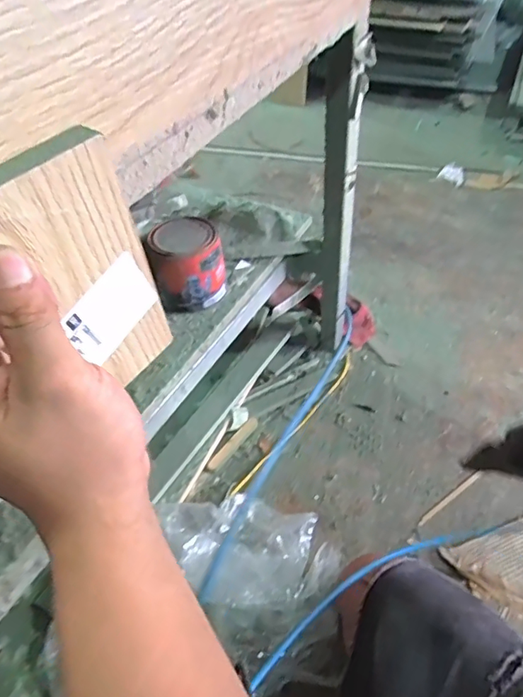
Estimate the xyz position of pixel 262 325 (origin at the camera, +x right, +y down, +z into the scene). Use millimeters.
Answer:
(6, -55, 1188)

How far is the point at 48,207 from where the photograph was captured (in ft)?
0.72

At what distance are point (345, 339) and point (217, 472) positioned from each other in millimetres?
424

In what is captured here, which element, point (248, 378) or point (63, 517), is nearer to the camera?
point (63, 517)

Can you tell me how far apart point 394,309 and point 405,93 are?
1.27 m

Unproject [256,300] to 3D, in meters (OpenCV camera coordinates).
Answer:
(-0.007, -0.086, 0.890)

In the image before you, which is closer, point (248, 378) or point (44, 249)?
point (44, 249)

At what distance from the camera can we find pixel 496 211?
155.1cm

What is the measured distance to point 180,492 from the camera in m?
0.88

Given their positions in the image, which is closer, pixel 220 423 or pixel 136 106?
pixel 136 106

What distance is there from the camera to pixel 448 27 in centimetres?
170.9

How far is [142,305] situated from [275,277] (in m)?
0.65

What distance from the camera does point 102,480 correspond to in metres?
0.21

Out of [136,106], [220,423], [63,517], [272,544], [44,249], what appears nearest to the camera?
[63,517]

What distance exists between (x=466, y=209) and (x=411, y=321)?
1.989 ft

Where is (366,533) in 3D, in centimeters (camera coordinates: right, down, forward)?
(19.2, 33.5, 86.1)

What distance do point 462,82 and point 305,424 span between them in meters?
1.71

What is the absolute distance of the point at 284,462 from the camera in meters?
0.97

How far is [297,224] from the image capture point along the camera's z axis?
3.191 feet

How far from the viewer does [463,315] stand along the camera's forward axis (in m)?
1.20

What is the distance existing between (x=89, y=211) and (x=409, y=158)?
5.720 ft

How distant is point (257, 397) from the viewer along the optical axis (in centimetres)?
105.2

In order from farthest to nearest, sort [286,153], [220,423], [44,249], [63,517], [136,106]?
[286,153]
[220,423]
[136,106]
[44,249]
[63,517]
